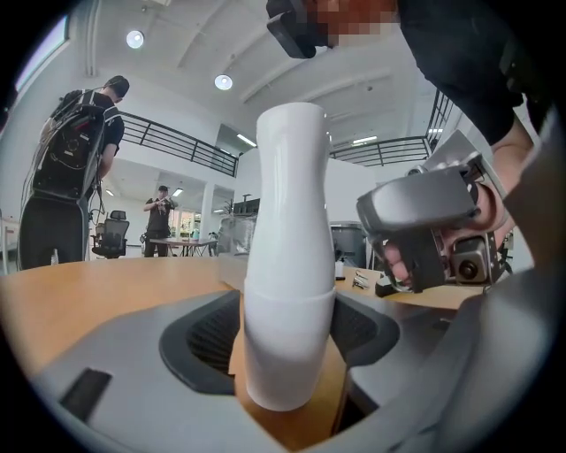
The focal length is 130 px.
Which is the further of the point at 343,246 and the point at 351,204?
the point at 351,204

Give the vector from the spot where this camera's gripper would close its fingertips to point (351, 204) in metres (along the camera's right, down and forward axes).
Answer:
(1.706, -0.528, 2.973)

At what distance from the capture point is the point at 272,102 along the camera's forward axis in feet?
19.125

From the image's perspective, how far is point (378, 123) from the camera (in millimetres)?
5845

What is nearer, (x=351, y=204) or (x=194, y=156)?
(x=351, y=204)

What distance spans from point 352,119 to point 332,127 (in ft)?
4.414

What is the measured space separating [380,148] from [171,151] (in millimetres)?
8617

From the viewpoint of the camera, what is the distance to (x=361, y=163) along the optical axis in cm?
502.1

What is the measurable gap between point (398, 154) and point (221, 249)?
6905mm

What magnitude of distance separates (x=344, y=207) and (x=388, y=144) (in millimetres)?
4332

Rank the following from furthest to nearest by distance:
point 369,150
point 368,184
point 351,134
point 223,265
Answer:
1. point 351,134
2. point 369,150
3. point 368,184
4. point 223,265

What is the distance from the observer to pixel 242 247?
1715 millimetres

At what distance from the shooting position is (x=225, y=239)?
1904mm

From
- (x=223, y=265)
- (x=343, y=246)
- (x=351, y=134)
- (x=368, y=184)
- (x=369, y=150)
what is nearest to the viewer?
(x=223, y=265)

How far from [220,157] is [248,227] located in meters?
5.774

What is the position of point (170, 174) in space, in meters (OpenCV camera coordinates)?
(-4.940, -2.163, 4.635)

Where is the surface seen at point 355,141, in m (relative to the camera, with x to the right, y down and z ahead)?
(4.959, -5.611, 7.501)

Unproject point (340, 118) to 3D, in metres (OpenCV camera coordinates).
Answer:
(3.413, -6.304, 6.333)

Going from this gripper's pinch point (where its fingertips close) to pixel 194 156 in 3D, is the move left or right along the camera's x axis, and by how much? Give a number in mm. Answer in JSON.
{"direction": "left", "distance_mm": 3807}

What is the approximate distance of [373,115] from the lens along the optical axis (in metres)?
5.454

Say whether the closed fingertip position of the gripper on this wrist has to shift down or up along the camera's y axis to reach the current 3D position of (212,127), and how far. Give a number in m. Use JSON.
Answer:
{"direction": "up", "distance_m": 4.799}

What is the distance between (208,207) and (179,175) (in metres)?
1.791

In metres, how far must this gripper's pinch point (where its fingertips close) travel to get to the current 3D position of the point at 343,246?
2.164

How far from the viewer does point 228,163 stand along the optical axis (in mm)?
6449

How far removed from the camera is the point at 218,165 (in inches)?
226.75

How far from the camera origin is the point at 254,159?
18.393 ft
